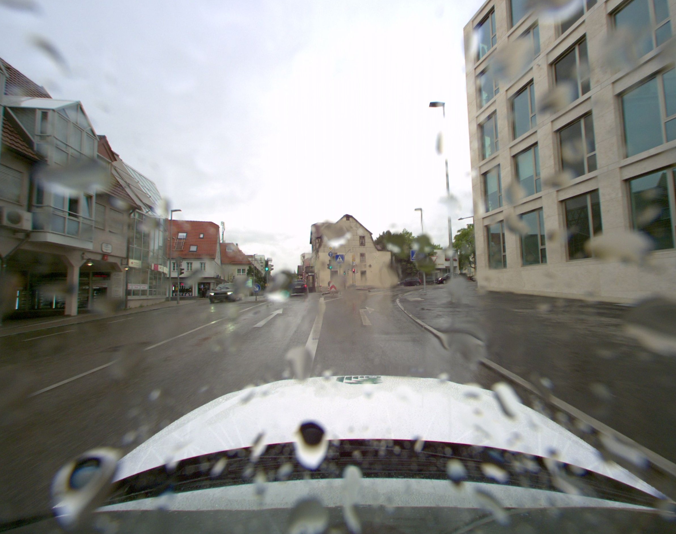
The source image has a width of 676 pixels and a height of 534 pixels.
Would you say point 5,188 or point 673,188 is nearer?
point 673,188

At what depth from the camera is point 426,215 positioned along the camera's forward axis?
19.0m

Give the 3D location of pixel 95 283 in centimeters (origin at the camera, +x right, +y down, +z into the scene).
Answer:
(-1398, 95, 1694)

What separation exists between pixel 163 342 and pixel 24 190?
34.8ft

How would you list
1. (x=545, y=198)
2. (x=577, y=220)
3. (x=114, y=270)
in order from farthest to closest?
(x=114, y=270) > (x=545, y=198) > (x=577, y=220)

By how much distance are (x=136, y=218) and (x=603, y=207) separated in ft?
84.7

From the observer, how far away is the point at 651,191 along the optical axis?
34.2ft

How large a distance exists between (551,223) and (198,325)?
673 inches

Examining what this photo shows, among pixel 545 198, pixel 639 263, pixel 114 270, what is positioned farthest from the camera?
pixel 114 270

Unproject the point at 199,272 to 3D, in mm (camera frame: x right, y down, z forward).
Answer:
(-19787, 879, 41379)

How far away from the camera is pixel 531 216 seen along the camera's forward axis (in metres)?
15.8

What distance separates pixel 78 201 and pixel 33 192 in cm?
164

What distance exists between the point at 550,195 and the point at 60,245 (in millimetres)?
23828

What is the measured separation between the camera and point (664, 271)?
31.7 ft

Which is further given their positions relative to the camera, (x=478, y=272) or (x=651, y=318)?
(x=478, y=272)

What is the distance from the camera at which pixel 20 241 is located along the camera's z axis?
37.8 feet

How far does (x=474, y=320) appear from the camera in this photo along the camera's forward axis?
27.0ft

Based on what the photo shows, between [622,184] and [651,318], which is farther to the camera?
[622,184]

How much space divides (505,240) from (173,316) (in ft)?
61.7

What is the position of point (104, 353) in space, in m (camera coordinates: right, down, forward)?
(-4.70, 1.74, 5.90)

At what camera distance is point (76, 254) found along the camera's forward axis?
14.0 meters

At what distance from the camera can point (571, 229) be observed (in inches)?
526

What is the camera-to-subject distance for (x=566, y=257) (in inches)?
531
